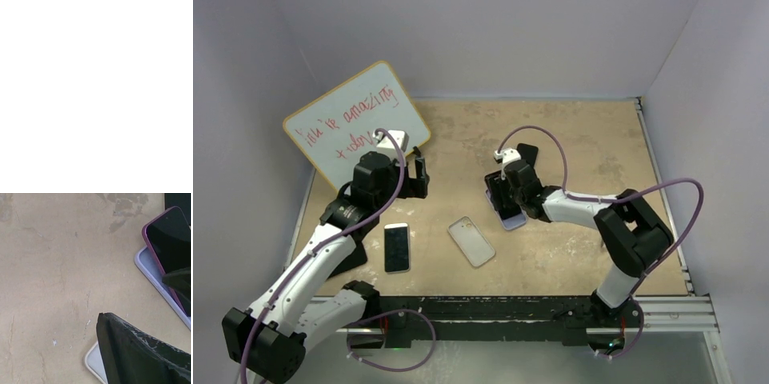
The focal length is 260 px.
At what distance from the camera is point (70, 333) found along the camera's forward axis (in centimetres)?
35.0

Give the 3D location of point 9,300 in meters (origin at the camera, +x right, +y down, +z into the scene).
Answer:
(-0.114, 0.016, 0.332)

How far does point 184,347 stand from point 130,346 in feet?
1.01

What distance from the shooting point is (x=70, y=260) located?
36.9cm

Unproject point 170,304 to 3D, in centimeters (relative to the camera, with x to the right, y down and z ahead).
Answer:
(10.4, 2.3, 40.3)

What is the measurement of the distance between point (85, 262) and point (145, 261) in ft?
0.30

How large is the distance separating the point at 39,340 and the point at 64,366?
4.7 centimetres

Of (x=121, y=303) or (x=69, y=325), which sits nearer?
(x=69, y=325)

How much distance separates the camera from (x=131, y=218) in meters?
0.41

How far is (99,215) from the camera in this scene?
39.7 cm

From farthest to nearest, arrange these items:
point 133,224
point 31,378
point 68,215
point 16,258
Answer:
point 133,224, point 68,215, point 16,258, point 31,378

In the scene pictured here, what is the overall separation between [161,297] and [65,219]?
0.18 m

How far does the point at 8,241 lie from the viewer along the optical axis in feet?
1.14

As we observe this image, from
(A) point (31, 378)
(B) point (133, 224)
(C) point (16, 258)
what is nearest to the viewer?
(A) point (31, 378)

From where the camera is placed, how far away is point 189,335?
405 millimetres

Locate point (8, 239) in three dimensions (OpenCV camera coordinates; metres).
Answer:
(-0.122, -0.068, 0.346)

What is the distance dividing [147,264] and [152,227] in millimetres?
66

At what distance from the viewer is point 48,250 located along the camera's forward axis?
0.36 metres

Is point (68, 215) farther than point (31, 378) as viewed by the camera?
Yes

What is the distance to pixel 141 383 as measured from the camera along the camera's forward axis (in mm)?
103

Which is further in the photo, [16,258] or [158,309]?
[158,309]

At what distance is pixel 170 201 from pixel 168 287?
0.14m

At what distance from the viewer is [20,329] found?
330 mm
